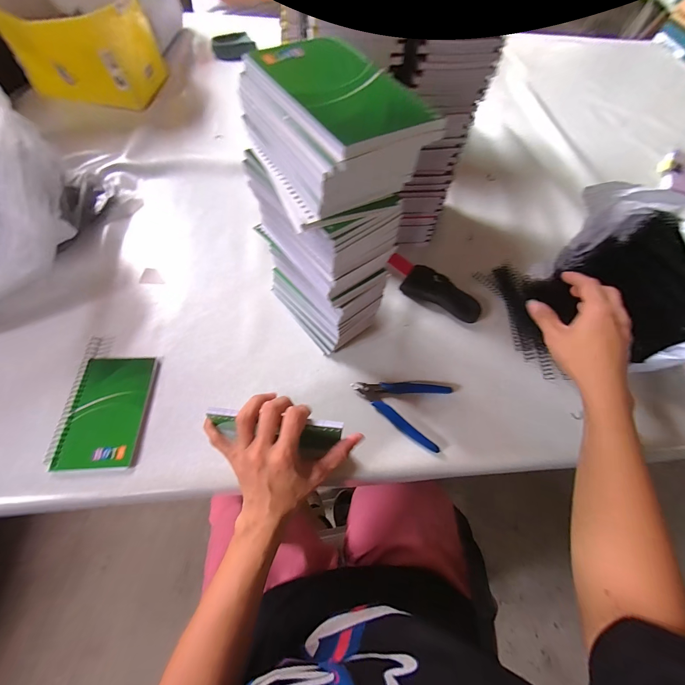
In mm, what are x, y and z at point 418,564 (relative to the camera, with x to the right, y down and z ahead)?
(102, 299, 409)

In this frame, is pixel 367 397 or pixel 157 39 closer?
pixel 367 397

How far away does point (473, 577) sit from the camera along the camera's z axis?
15.35 inches

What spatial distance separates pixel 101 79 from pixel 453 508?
998 mm

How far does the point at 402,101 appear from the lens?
0.653 ft

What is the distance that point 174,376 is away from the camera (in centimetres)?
38.0

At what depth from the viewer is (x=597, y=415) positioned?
0.920 ft

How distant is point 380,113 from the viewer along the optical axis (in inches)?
7.60

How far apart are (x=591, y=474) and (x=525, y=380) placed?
14.7 centimetres

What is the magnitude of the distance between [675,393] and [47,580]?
151.8cm

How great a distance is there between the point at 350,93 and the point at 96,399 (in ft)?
1.330

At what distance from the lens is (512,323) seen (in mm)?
446

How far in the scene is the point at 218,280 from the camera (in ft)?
1.504

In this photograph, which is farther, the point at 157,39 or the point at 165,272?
the point at 157,39

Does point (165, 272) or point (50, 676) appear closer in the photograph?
point (165, 272)

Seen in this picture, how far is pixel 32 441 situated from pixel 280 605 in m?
0.368

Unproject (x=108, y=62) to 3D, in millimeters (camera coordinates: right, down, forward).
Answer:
(-431, -516, 559)

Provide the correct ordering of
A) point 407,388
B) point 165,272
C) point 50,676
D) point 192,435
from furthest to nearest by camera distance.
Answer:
1. point 50,676
2. point 165,272
3. point 407,388
4. point 192,435

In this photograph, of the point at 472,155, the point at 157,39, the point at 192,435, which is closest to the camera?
the point at 192,435

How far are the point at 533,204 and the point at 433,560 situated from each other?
0.629m

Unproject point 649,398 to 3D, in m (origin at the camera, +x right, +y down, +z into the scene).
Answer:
(0.409, 0.075, 0.404)

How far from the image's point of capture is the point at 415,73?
0.321 metres

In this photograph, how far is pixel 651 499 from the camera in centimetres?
24.9
